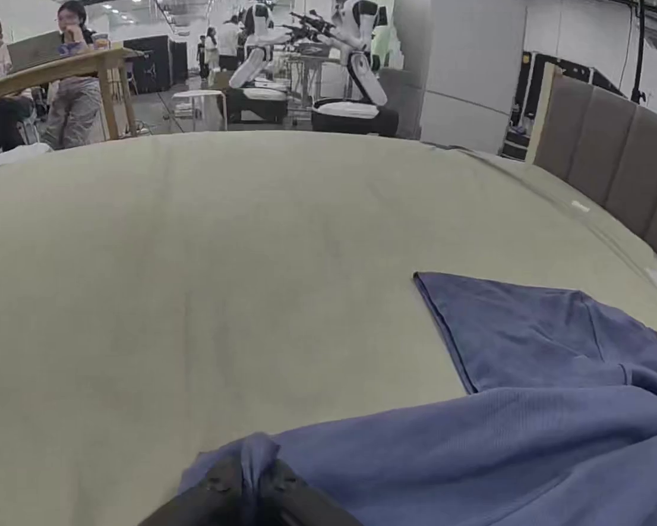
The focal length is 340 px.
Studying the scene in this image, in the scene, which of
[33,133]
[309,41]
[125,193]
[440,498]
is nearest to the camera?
[440,498]

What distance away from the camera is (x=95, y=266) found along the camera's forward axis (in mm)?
248

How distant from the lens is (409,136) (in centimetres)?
310.2

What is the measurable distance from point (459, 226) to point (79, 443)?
1.485 feet

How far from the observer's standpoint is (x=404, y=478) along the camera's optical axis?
0.127 meters

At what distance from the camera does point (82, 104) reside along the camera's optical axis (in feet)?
5.449

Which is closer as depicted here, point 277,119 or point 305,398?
point 305,398

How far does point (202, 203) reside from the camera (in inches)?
14.85

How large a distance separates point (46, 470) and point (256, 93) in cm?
351.2

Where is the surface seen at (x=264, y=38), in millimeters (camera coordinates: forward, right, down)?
(2818, -473, -2179)

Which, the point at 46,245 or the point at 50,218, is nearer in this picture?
the point at 46,245

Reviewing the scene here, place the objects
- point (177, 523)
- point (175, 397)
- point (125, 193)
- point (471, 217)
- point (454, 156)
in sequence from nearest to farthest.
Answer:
point (177, 523)
point (175, 397)
point (125, 193)
point (471, 217)
point (454, 156)

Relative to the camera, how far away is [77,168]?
48.4 cm

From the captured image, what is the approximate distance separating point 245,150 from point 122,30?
8.162 metres

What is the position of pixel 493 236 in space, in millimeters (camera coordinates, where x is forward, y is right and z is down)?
(427, 221, -40)

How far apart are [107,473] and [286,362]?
0.121m

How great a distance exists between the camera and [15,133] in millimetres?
1440

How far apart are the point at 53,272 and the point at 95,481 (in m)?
0.210

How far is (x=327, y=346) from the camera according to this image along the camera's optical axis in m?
0.216

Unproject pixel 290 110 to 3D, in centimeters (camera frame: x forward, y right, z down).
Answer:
(348.5, -34.3, -167.0)

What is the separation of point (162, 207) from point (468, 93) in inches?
127.06

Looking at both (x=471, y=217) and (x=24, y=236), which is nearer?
(x=24, y=236)

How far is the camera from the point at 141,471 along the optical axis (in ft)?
0.396
